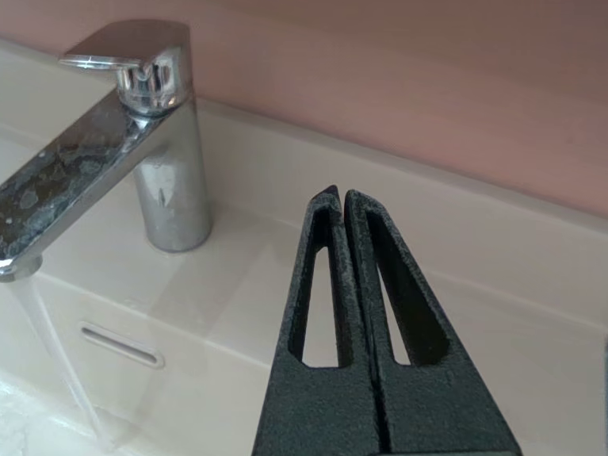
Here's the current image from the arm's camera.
Find the distance between the spot at pixel <514, 290> and the camera. (in cm) Round it.
Answer: The depth of the spot at pixel <514, 290> is 34 centimetres.
Please report the distance between the lens and the spot at pixel <88, 26>. (in cm) Round it.
Answer: Relative to the camera, the spot at pixel <88, 26> sits at a depth of 34 centimetres.
Which one is farther, camera-wise: the spot at pixel <414, 396> or the spot at pixel <37, 167>?
Answer: Of the spot at pixel <414, 396> and the spot at pixel <37, 167>, the camera is farther from the spot at pixel <37, 167>.
How far is the spot at pixel <525, 385> from where the picture was taken? (in cm) Round it.
Answer: The z-distance from the camera to the spot at pixel <525, 385> is 31 centimetres.
Find out if the spot at pixel <399, 32> is farther than 60 centimetres from the camera
Reply YES or NO.
Answer: NO.
distance from the spot at pixel <414, 396> to the spot at pixel <514, 290>? (in cm) Round it.
Answer: The spot at pixel <514, 290> lies at a distance from the spot at pixel <414, 396> of about 30 centimetres.
Can you tell how far the spot at pixel <108, 202> is from the camera? (in cm) Round it.
Answer: Relative to the camera, the spot at pixel <108, 202> sits at a depth of 39 centimetres.
